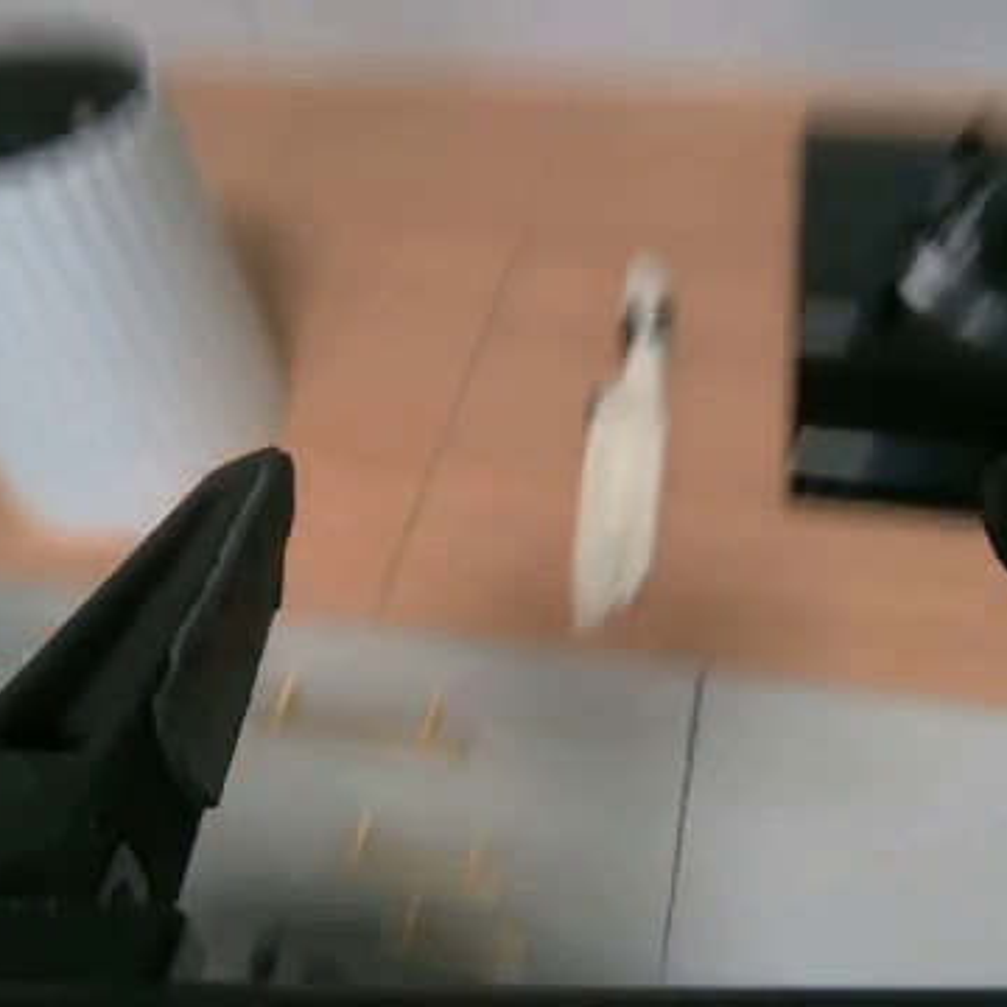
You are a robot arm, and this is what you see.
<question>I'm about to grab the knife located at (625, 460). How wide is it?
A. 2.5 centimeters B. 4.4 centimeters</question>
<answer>B</answer>
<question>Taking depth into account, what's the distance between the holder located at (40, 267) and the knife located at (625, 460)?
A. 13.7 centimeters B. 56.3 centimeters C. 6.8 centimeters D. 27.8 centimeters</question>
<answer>D</answer>
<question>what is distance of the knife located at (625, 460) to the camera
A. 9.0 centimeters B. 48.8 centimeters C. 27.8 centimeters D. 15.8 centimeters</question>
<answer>B</answer>
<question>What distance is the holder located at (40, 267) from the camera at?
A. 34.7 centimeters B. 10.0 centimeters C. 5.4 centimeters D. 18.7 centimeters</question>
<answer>A</answer>
